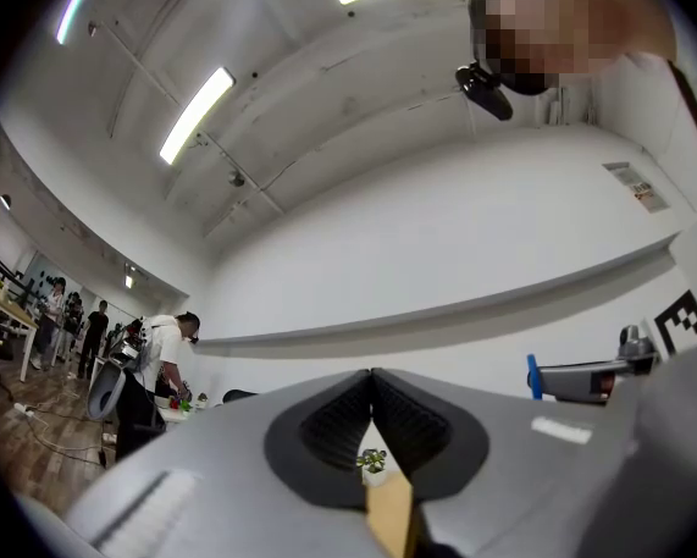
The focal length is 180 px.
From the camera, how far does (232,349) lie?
1.618 metres

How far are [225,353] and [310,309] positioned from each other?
4.358 ft

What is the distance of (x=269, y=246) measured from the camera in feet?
6.230

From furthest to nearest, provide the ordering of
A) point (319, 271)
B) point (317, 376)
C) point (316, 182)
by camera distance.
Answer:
point (316, 182) → point (319, 271) → point (317, 376)

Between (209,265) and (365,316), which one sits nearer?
(365,316)

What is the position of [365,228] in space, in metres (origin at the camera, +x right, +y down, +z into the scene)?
(0.115, -0.344, 1.227)

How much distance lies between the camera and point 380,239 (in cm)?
110.2

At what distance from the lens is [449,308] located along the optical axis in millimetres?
739

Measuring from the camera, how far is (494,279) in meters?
0.644

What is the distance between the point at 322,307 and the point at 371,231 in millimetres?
579

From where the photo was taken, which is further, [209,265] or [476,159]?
[209,265]

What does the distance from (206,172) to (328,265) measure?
2.197 metres

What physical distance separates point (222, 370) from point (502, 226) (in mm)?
2487

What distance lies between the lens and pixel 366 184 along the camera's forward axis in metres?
1.550

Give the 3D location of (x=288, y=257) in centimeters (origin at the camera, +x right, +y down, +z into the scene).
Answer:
(-51.7, -19.0, 155.4)

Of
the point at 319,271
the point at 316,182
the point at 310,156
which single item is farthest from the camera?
the point at 316,182

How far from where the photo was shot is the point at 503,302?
0.673m

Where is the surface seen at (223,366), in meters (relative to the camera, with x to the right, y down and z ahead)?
(-1.256, 0.869, 1.562)

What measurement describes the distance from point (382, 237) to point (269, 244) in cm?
135.2

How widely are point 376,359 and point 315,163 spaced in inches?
71.62

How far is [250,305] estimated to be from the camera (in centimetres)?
148.8

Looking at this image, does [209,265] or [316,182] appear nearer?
[316,182]

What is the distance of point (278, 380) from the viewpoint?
3.764 feet
